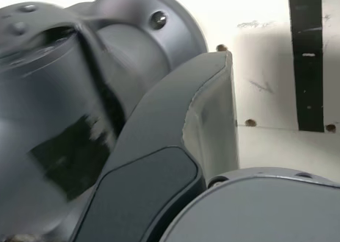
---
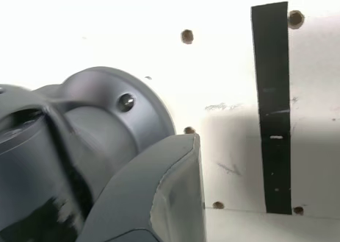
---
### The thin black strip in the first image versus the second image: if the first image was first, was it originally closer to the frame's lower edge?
no

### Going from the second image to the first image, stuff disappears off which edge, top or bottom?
top

